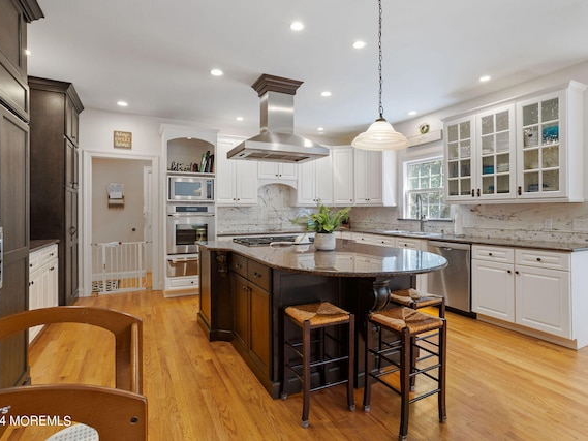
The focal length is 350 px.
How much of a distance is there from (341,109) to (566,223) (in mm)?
3078

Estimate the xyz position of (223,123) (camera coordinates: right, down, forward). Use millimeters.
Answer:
(-1171, -1623, 5813)

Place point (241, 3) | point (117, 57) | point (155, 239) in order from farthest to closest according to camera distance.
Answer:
point (155, 239), point (117, 57), point (241, 3)

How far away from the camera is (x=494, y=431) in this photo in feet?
6.29

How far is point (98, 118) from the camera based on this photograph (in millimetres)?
5062

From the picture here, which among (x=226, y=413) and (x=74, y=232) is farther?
(x=74, y=232)

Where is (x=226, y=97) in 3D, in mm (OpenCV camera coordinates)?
(-868, -1592, 4504)

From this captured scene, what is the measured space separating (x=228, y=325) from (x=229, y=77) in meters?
2.63

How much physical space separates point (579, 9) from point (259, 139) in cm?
278

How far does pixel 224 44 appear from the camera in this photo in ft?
10.1

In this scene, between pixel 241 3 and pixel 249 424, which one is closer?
pixel 249 424

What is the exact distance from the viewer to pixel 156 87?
415 cm

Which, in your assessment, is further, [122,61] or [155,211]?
[155,211]

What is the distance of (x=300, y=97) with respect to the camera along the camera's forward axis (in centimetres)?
453

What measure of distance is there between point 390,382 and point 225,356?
1.36 meters

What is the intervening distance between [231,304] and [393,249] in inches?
61.5

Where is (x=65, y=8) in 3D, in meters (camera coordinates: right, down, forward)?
(-1.67, -1.55, 2.57)

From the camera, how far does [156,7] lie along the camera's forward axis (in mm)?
2553

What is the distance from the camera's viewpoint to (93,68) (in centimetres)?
363

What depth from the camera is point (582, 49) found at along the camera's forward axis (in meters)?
3.12

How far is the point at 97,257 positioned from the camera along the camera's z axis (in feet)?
19.2

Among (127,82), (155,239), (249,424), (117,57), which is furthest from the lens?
(155,239)

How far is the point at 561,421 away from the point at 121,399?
247 cm
